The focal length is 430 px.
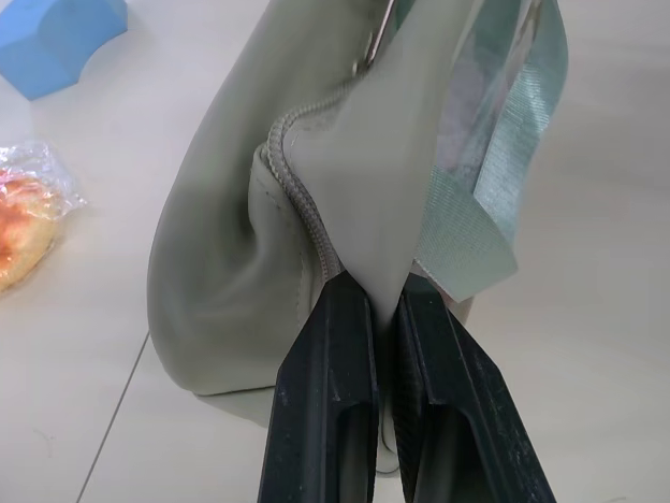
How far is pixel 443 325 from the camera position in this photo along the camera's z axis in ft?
0.23

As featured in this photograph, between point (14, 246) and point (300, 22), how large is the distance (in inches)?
10.29

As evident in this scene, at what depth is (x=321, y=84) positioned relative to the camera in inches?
4.31

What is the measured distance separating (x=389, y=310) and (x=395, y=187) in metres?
0.02

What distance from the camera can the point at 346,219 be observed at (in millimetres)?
80

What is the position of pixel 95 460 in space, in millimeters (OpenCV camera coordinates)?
(-127, 111, 221)

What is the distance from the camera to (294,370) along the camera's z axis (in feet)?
0.21

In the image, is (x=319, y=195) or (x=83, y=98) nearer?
(x=319, y=195)

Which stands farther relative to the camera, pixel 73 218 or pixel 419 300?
pixel 73 218

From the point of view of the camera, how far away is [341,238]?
0.08 meters

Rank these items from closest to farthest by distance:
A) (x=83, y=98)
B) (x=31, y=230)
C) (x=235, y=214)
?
(x=235, y=214) → (x=31, y=230) → (x=83, y=98)

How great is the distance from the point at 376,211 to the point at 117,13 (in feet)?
1.39

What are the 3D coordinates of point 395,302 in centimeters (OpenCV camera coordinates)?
(1.1, 0.9, 7.7)

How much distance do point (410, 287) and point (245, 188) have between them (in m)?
0.05

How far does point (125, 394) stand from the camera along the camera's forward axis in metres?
0.23

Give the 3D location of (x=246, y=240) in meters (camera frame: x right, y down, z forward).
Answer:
(-0.023, -0.003, 0.110)

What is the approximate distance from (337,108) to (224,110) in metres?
0.03

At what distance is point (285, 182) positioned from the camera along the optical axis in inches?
3.52

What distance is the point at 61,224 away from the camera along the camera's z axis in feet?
0.97

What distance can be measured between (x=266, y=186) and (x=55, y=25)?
373 millimetres

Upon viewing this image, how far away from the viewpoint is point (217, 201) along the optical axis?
0.11 meters

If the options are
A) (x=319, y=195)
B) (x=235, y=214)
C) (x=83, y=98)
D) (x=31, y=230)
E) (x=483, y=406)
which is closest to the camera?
(x=483, y=406)
